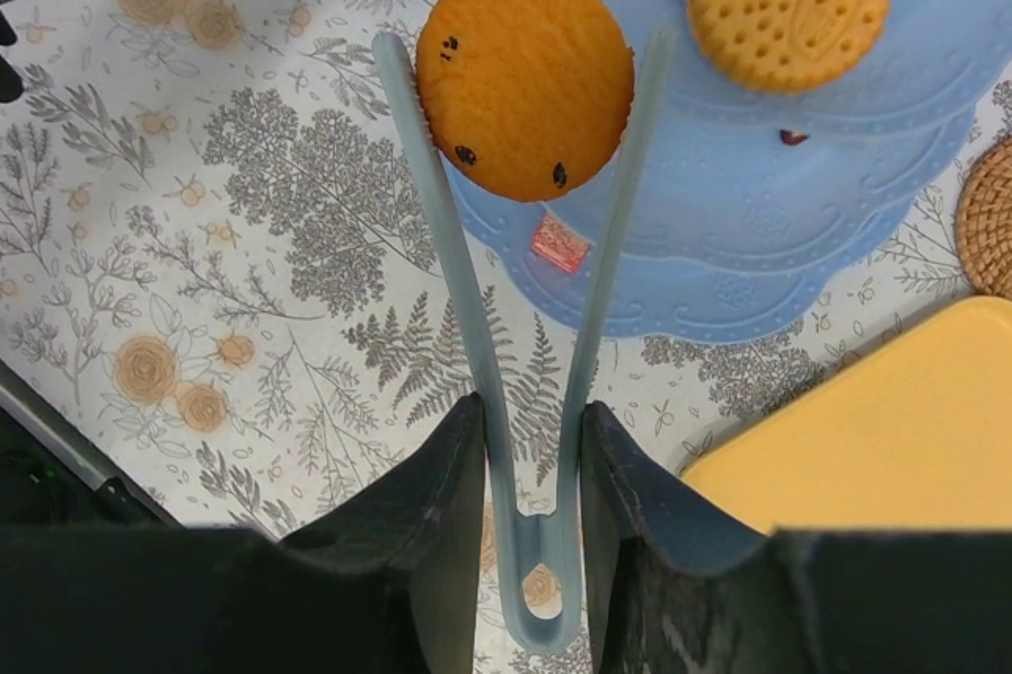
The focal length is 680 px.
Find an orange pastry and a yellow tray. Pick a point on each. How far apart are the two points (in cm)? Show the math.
Orange pastry: at (524, 58), depth ≈ 12.0 cm
Yellow tray: at (949, 439), depth ≈ 36.6 cm
Offset across the image ≈ 25.0 cm
Depth offset = 36.6 - 12.0 = 24.6 cm
Distance = √(offset across the image² + depth offset²) = √(25.0² + 24.6²) = 35.1 cm
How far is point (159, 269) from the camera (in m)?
0.39
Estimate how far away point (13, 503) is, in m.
0.36
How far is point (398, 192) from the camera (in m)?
0.38
